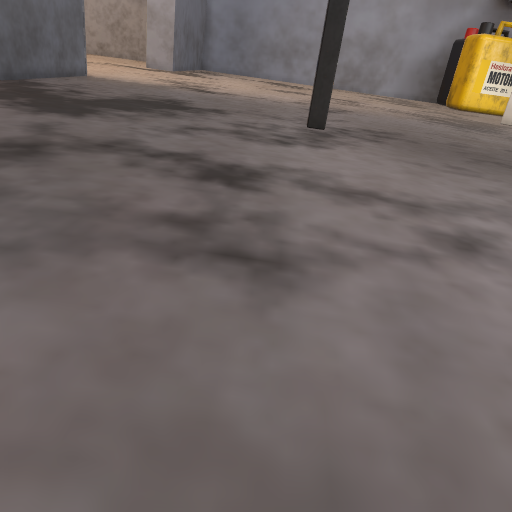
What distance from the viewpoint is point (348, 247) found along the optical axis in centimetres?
31.7

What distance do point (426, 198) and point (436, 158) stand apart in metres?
0.322

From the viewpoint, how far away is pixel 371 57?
290.1 cm

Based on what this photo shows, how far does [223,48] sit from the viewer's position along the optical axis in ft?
9.711

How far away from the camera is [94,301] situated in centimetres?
20.9

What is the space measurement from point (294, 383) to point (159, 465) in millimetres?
64

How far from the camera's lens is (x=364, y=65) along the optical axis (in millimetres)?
2926

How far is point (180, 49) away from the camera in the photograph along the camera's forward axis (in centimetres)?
239.6

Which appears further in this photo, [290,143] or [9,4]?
[9,4]

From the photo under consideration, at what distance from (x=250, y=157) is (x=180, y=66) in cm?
217.7

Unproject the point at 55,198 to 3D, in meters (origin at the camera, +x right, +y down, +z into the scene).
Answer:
(-0.160, -0.046, 0.331)

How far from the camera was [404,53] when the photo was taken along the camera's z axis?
2.873 m

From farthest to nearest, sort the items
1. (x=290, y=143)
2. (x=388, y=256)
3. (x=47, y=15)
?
(x=47, y=15), (x=290, y=143), (x=388, y=256)

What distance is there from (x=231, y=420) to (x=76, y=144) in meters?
0.451

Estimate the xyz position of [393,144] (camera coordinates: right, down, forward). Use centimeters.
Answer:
(28.1, -22.8, 84.6)

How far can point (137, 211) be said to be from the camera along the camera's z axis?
328 millimetres

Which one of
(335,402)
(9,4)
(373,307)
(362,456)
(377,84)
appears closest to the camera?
(362,456)

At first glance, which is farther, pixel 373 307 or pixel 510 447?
pixel 373 307

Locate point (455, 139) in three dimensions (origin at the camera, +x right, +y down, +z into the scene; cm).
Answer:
(51.7, -30.2, 107.2)

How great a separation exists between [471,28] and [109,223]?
9.960 ft

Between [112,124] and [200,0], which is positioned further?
[200,0]

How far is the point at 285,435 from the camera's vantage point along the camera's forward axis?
149 mm

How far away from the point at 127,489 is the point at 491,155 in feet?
3.208
